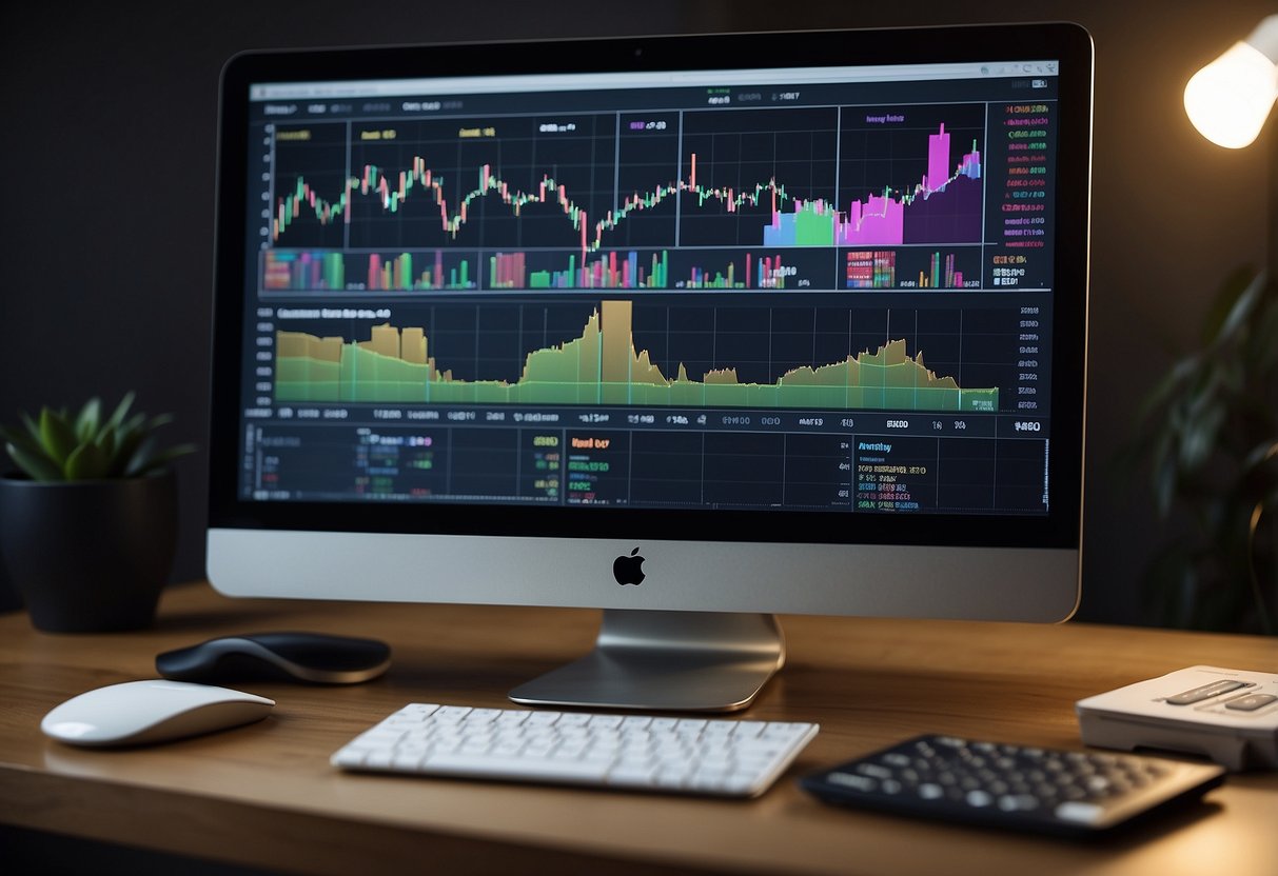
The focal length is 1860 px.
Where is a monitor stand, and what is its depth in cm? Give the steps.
Pixel: (666, 663)
Edges: (510, 694), (784, 645)
Apparent span = √((784 - 510)² + (694 - 645)²) = 278 px
Physical span ≈ 17.3 cm
Depth = focal length · physical span / apparent span = 1860 · 17.3 / 278 = 115.7 cm
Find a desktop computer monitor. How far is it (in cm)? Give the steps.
Pixel: (654, 336)
Edges: (214, 342), (1083, 330)
Apparent span = √((1083 - 214)² + (342 - 330)²) = 869 px
Physical span ≈ 53.0 cm
Depth = focal length · physical span / apparent span = 1860 · 53.0 / 869 = 113.4 cm
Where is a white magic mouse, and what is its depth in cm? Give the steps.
Pixel: (150, 714)
Edges: (40, 724), (272, 703)
Apparent span = √((272 - 40)² + (724 - 703)²) = 233 px
Physical span ≈ 12.6 cm
Depth = focal length · physical span / apparent span = 1860 · 12.6 / 233 = 100.6 cm
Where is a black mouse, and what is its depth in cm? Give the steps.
Pixel: (279, 658)
Edges: (156, 660), (389, 658)
Apparent span = √((389 - 156)² + (660 - 658)²) = 233 px
Physical span ≈ 14.2 cm
Depth = focal length · physical span / apparent span = 1860 · 14.2 / 233 = 113.4 cm
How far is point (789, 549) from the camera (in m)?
1.11
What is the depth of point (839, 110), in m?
1.12
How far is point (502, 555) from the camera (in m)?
1.14
